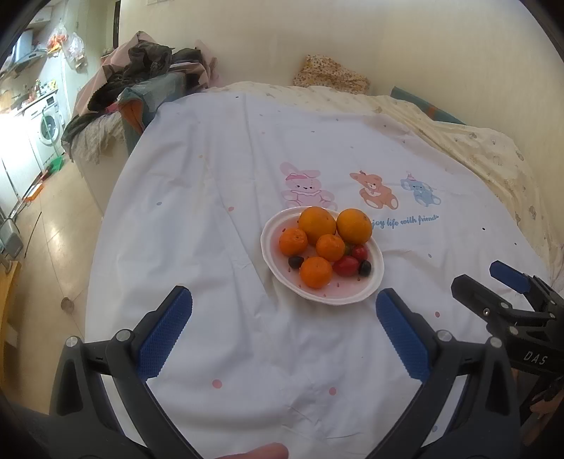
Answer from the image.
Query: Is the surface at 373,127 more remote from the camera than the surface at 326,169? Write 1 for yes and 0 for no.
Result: 1
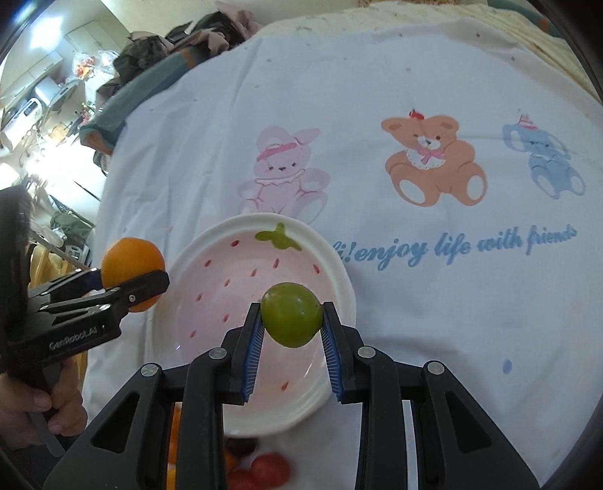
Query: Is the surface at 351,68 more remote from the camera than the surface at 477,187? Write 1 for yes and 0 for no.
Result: 1
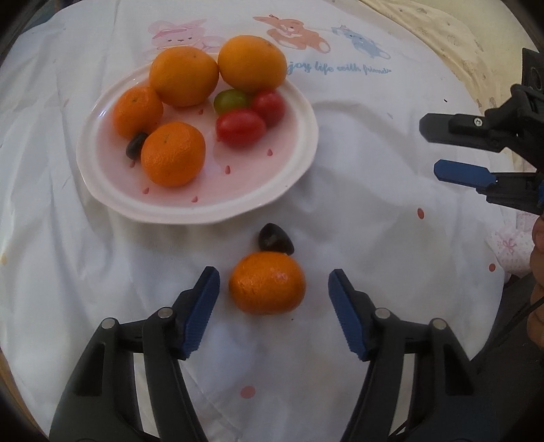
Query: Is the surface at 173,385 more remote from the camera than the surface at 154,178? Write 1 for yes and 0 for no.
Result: 0
